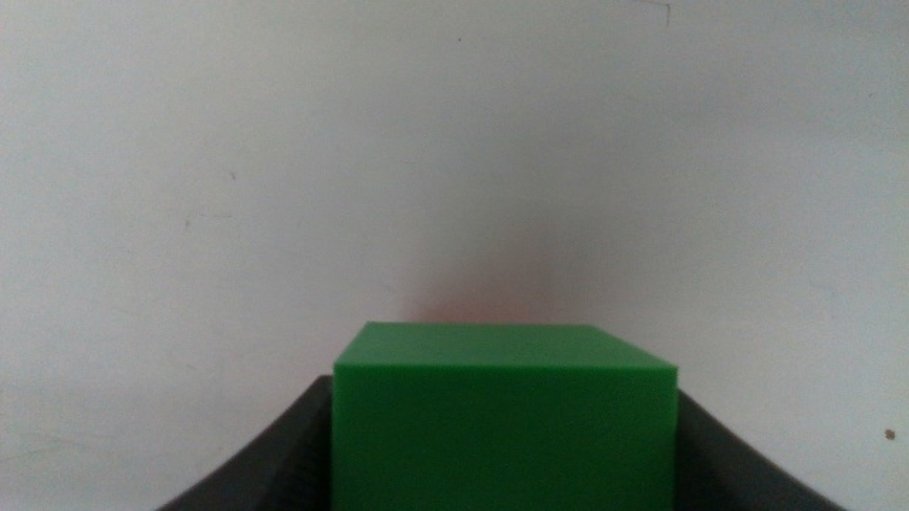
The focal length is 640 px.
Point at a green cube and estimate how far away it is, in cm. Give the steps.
Pixel: (500, 418)
Edge pixels: (333, 416), (675, 416)
Apparent size = 675 − 333 = 342 px
Physical size ≈ 5.1 cm
Distance from the camera = focal length × physical size / apparent size = 640 × 5.1 / 342 = 9.5 cm
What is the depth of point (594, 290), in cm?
19.8
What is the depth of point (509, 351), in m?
0.112
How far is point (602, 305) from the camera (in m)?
0.198
